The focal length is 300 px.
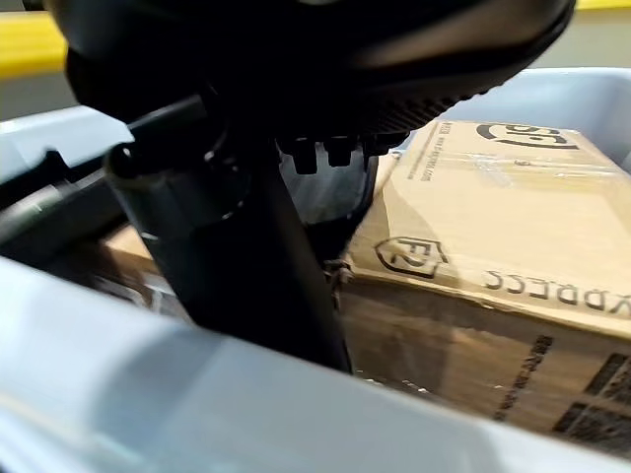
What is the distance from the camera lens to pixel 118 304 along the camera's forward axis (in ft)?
0.233

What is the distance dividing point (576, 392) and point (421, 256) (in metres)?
0.068

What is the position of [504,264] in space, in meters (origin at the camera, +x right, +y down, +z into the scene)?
(0.070, 0.007, 0.110)

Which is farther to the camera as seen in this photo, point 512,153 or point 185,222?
point 512,153

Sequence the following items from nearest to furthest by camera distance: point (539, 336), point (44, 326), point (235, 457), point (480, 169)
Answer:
point (235, 457) → point (44, 326) → point (539, 336) → point (480, 169)

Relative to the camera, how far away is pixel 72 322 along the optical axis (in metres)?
0.065

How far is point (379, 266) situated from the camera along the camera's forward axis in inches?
4.54

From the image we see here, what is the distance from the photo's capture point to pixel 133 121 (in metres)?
0.058

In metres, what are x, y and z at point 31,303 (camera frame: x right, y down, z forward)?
(-0.067, 0.014, 0.069)

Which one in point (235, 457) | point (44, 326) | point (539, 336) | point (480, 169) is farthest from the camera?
point (480, 169)

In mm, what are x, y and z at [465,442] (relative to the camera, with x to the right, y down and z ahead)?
(22, 29, 43)

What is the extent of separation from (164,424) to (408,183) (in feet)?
0.509

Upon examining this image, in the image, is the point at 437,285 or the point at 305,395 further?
the point at 437,285

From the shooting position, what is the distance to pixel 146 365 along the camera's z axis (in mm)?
55

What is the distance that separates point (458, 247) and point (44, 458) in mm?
130

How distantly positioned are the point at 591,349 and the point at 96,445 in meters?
0.128

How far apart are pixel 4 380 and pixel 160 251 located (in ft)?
0.119

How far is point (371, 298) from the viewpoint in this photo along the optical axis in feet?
0.381

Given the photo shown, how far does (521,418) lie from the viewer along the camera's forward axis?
0.370ft

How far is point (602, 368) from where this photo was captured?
92 millimetres

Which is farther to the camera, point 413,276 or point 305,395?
point 413,276

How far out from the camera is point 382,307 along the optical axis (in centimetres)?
11.6
